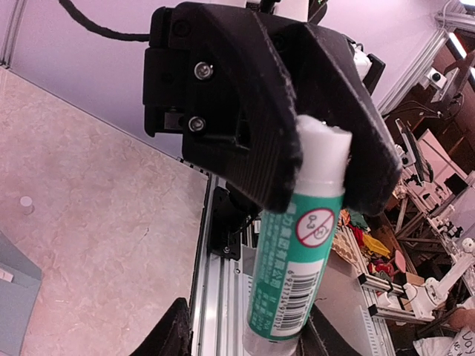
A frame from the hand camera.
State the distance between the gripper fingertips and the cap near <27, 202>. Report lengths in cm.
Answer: 37.3
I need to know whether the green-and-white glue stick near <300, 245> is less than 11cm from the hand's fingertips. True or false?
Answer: True.
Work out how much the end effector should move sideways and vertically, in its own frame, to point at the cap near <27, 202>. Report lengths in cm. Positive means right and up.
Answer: [-31.0, -7.6]
